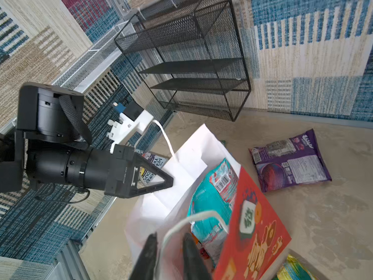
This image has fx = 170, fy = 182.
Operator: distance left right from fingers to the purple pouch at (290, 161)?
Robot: 30.2 cm right, roughly.
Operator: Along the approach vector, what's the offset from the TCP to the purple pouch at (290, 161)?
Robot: Approximately 29.2 cm.
